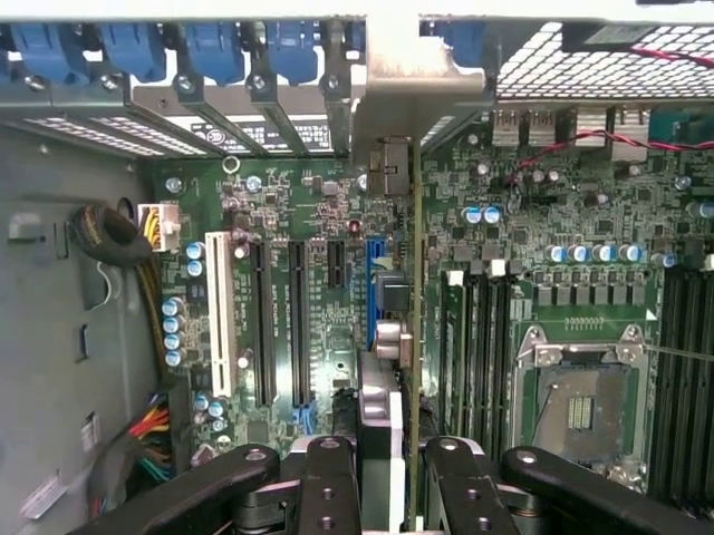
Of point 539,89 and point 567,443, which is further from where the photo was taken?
point 567,443

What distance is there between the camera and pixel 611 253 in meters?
0.23

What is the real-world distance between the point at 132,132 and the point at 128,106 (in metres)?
0.04

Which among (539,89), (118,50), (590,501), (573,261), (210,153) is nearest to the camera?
(590,501)

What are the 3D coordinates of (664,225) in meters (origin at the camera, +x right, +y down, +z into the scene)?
(0.168, -0.026, 0.236)

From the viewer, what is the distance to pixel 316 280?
0.23 m

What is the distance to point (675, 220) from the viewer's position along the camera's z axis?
9.29 inches

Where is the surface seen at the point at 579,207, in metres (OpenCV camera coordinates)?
(0.120, -0.035, 0.234)

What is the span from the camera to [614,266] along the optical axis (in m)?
0.24

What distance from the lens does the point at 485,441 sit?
246mm

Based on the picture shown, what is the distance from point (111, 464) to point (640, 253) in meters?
0.27

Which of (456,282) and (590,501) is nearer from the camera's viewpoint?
(590,501)

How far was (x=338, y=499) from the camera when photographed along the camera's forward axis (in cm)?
8.1

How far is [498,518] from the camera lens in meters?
0.08

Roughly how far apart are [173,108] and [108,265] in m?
0.09

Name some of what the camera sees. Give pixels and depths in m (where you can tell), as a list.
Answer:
- gpu [413,336]
- motherboard [314,223]: 0.232 m

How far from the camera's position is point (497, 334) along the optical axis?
0.785 ft

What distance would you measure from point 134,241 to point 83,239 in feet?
0.08
